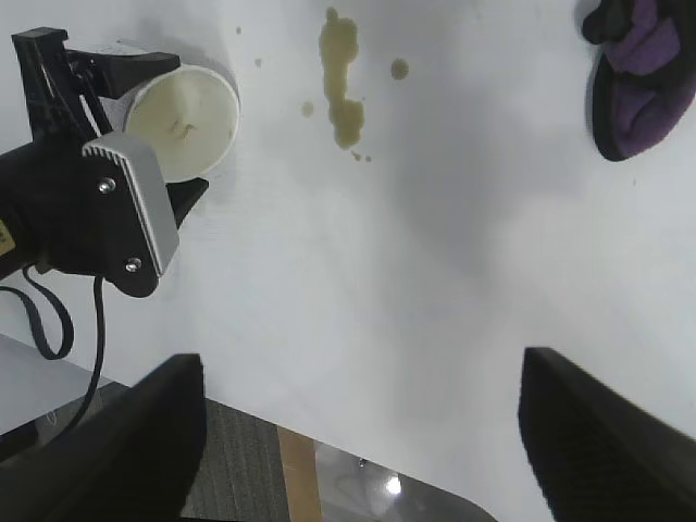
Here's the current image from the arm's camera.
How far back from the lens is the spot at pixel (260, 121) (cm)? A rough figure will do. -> It's 40 centimeters away.
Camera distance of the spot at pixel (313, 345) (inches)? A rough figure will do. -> Estimated at 16 inches.
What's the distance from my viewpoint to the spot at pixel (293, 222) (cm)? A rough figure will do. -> 41 centimeters or so.
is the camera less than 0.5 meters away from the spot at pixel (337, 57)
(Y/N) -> Y
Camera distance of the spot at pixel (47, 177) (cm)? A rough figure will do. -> The camera is 26 centimeters from the spot at pixel (47, 177).
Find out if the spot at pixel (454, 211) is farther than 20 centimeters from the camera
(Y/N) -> Y
